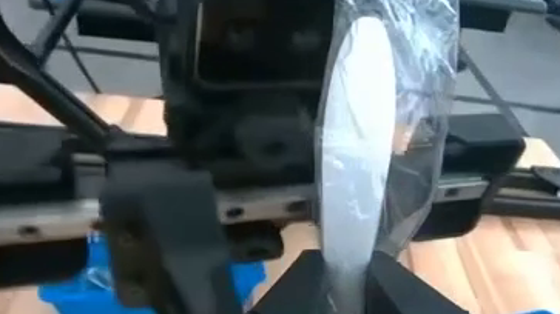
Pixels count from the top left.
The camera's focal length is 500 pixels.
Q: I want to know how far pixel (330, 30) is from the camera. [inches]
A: about 5.5 inches
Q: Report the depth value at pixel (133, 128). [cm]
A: about 59.1 centimetres
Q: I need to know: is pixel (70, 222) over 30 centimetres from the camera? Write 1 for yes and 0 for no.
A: 0
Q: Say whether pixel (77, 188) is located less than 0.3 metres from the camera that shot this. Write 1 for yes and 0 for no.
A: 1
